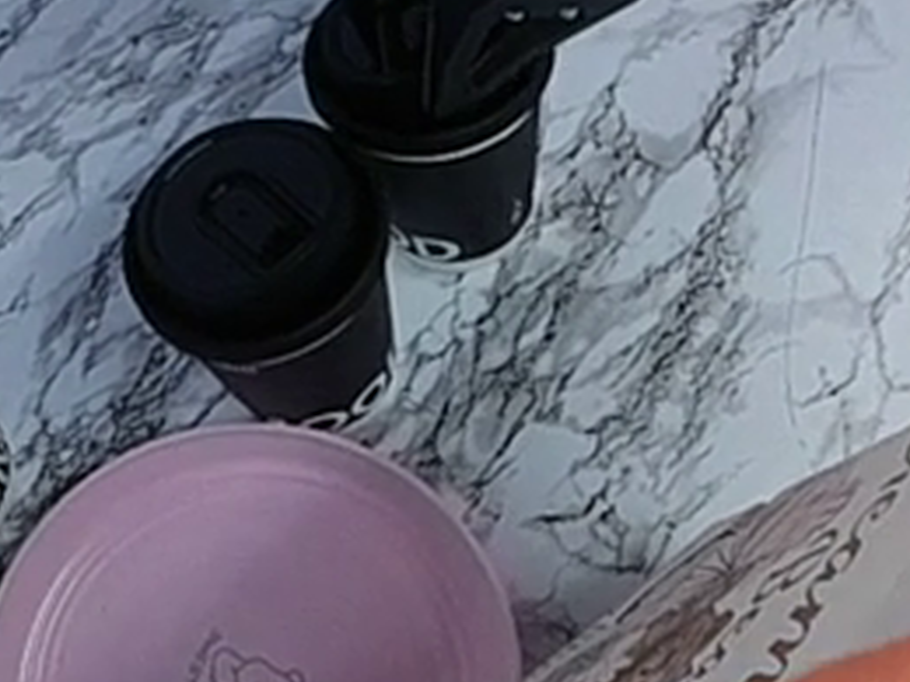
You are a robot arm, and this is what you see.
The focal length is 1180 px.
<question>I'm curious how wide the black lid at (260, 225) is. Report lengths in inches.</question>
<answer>3.3 inches</answer>
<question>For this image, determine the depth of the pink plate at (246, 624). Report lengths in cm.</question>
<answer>40.7 centimeters</answer>
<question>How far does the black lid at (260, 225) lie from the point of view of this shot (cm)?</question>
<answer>36.6 centimeters</answer>
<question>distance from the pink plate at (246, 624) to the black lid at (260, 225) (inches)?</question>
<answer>6.0 inches</answer>
